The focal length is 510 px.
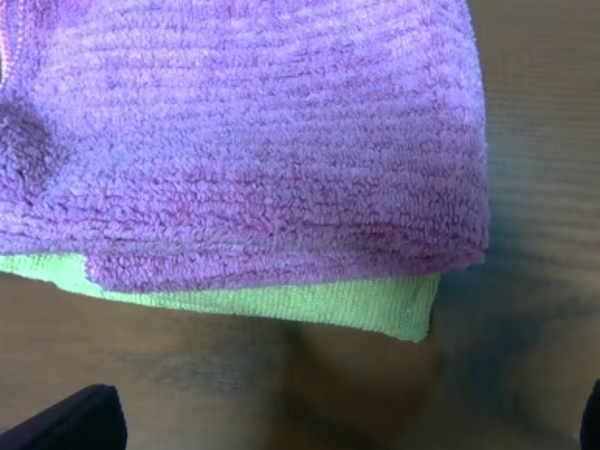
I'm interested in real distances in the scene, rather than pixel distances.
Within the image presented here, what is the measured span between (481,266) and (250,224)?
11.0 cm

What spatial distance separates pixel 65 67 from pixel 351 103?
0.10m

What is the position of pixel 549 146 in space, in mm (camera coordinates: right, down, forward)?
(114, -36, 221)

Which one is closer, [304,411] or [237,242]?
[237,242]

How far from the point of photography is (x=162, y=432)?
185mm

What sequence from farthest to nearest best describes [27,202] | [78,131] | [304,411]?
[304,411] > [78,131] > [27,202]

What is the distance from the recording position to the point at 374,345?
0.623ft

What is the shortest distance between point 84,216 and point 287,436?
104mm

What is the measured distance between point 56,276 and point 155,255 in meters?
0.07

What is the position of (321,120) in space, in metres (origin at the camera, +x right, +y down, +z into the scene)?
(0.007, -0.032, 0.156)

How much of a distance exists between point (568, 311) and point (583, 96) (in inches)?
4.33

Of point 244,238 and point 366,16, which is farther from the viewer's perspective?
point 366,16

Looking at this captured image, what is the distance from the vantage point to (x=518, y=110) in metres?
0.23

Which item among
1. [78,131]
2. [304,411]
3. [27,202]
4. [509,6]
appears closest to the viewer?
[27,202]

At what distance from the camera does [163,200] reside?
13.2 centimetres

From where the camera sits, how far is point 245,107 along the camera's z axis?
0.16 metres

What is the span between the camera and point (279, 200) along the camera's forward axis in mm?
132

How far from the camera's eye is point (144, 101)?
0.551 feet

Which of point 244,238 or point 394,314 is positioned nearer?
point 244,238

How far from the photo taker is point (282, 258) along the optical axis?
0.15m

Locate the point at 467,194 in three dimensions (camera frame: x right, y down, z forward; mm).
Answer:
(50, -9, 145)

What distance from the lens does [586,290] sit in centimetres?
19.0

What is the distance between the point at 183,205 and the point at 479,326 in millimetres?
122
